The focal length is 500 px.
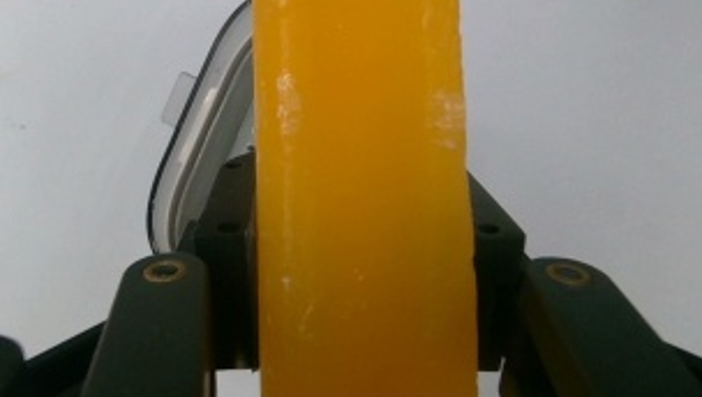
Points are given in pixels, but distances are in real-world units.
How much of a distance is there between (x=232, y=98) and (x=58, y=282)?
0.132 m

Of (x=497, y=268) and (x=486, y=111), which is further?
(x=486, y=111)

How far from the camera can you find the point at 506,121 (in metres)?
0.241

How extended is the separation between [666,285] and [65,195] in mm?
279

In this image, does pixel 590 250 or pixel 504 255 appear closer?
pixel 504 255

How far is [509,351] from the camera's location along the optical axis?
0.084 meters

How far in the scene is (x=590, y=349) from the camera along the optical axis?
63 millimetres

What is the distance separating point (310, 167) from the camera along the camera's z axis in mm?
76

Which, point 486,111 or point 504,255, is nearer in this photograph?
point 504,255

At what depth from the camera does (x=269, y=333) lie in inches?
2.97

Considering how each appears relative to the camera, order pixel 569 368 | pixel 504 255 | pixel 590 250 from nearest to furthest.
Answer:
pixel 569 368 < pixel 504 255 < pixel 590 250

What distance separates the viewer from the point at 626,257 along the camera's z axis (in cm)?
22.9

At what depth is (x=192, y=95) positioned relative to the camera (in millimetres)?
176

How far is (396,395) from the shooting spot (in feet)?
0.245

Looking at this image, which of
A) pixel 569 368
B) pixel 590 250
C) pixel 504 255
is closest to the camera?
pixel 569 368

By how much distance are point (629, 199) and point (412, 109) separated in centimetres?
19.3

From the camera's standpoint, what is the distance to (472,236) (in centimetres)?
8.1

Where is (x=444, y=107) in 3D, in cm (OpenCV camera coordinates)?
(1.4, -1.4, 8.0)

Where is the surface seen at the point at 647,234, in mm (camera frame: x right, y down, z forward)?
(129, 16, 231)

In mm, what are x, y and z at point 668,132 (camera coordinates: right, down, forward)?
(142, -30, 240)

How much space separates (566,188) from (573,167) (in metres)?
0.010
